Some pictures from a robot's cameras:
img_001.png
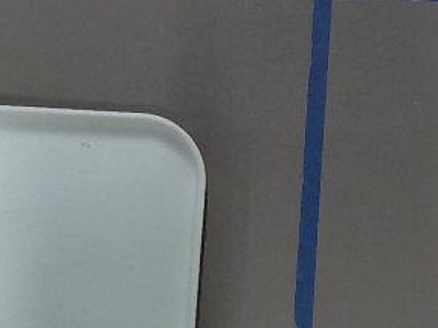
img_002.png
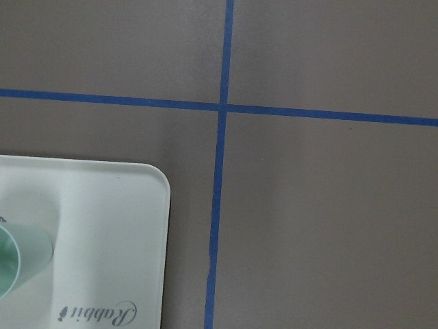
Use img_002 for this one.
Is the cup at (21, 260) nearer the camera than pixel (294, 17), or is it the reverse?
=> I'd say the cup at (21, 260).
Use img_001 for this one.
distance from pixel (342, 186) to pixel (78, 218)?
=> 0.140 m or so.
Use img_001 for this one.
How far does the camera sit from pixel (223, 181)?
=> 0.379 m or so.
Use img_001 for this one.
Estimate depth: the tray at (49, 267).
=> About 0.383 m.
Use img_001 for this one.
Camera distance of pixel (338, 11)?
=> Around 0.378 m.
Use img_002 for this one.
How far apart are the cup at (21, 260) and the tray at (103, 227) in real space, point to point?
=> The distance is about 0.095 m.
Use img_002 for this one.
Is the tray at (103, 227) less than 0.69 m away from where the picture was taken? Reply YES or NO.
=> YES.
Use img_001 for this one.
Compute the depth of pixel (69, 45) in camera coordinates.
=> Maybe 0.392 m.
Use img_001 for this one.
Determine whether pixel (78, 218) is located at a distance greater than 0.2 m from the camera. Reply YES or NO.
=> YES.
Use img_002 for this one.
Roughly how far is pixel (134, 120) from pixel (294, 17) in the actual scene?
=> Roughly 0.248 m in a straight line.
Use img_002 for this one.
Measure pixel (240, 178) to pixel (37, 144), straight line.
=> It's about 0.254 m.
